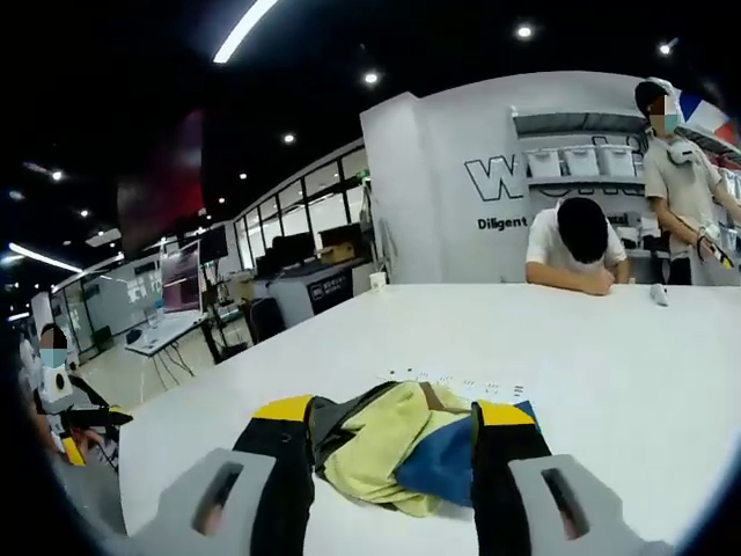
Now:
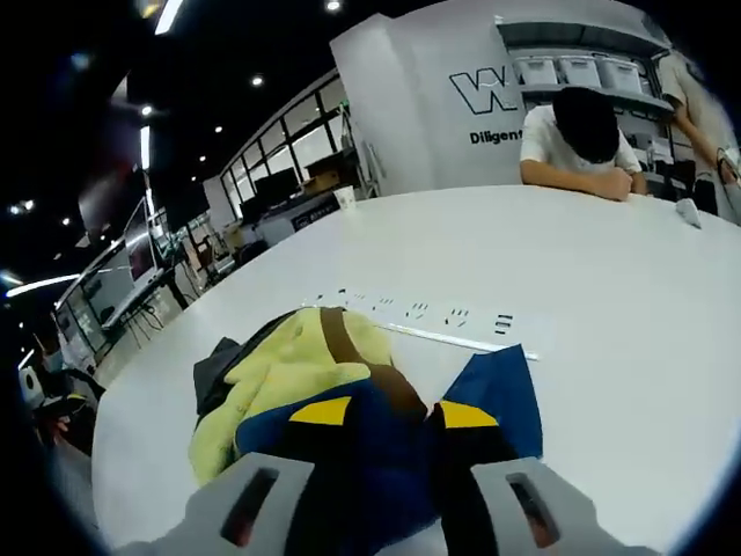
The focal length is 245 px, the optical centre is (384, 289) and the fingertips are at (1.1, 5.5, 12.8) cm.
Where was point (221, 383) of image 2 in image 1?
[338, 428]
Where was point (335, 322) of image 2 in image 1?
[429, 391]
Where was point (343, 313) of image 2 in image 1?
[431, 386]
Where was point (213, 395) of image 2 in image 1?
[331, 436]
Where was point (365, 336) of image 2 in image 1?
[449, 398]
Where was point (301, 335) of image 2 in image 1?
[411, 398]
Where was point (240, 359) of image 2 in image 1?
[355, 412]
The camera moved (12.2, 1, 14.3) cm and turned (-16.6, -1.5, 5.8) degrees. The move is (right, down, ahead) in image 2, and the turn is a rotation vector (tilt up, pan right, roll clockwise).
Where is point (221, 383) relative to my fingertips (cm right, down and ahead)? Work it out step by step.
Match in image 1: (338, 428)
Lens distortion: too large to triangulate
Depth ≈ 19.0 cm
Right of the camera ≈ -16.1 cm
Down from the camera ≈ 9.4 cm
Offset = (right, down, depth) - fingertips = (-16.1, 9.4, 19.0) - (1.1, 5.5, 12.8) = (-17.2, 3.9, 6.2) cm
Would the fingertips close on that exact spot? no
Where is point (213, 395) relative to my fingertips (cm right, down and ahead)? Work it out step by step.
Match in image 1: (331, 436)
Lens distortion: too large to triangulate
Depth ≈ 18.4 cm
Right of the camera ≈ -17.1 cm
Down from the camera ≈ 10.6 cm
Offset = (right, down, depth) - fingertips = (-17.1, 10.6, 18.4) - (1.1, 5.5, 12.8) = (-18.2, 5.1, 5.6) cm
Would the fingertips close on that exact spot? no
